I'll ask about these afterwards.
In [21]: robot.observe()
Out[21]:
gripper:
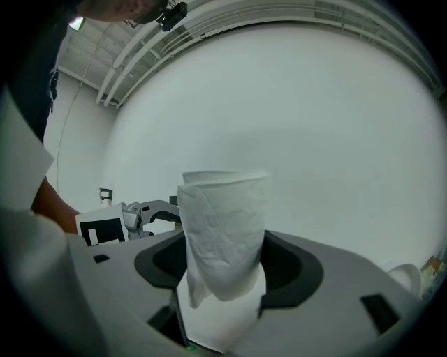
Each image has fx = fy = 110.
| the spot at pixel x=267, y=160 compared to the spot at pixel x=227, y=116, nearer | the spot at pixel x=267, y=160 |
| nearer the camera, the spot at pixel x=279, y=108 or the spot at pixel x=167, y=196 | the spot at pixel x=279, y=108 |
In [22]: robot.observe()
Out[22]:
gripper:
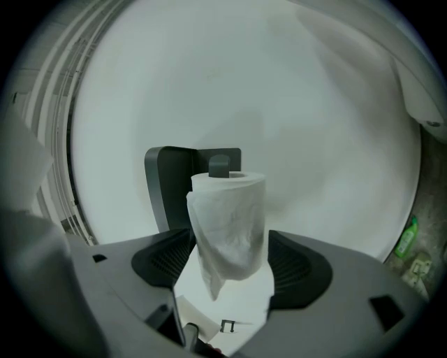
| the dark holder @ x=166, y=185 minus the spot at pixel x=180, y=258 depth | 4 centimeters |
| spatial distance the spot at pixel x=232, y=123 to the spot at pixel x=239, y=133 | 2 centimeters |
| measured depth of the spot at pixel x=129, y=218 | 26 centimeters |
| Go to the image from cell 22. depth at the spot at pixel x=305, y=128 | 14 centimeters |
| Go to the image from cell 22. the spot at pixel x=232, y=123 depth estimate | 16 centimeters |
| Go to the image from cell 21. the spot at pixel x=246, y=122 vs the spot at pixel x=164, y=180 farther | the spot at pixel x=164, y=180 |
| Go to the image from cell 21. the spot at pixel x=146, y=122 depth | 55 centimeters |
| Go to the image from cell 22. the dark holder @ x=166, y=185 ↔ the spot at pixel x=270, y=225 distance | 20 centimeters |
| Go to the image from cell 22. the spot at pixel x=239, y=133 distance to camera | 16 centimeters |
